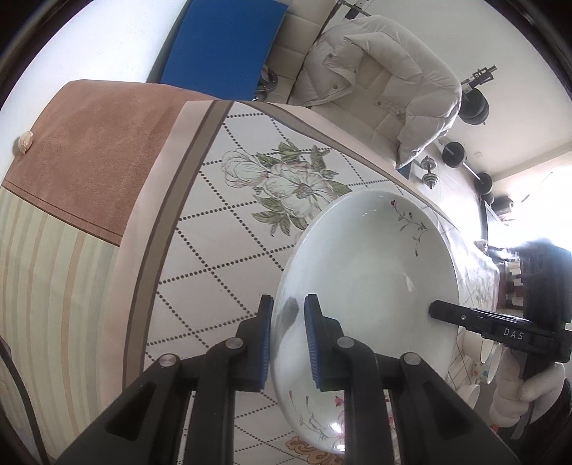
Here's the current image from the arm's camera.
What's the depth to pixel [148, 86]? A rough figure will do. 20 cm
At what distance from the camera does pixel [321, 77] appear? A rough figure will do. 59 cm
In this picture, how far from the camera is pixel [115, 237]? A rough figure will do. 18 cm
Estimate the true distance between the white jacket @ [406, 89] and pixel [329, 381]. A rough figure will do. 85 cm
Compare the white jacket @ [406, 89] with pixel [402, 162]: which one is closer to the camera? The white jacket @ [406, 89]
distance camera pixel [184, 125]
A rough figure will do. 21 cm
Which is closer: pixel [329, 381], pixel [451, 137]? Pixel [329, 381]
